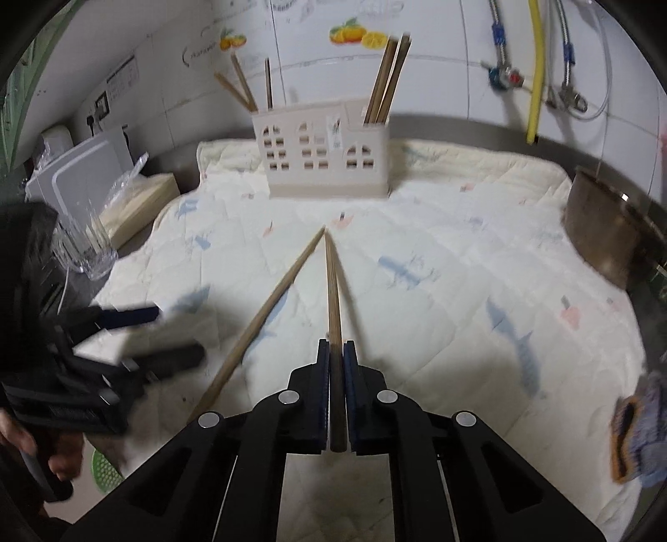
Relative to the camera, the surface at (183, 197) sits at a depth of 42.4 centimeters.
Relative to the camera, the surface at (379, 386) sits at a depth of 8.7 centimeters.
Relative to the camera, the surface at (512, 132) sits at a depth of 29.8 centimeters.
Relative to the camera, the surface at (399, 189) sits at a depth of 36.3 centimeters.
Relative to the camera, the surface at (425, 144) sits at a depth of 36.2 centimeters.
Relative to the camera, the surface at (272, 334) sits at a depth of 19.0 centimeters.
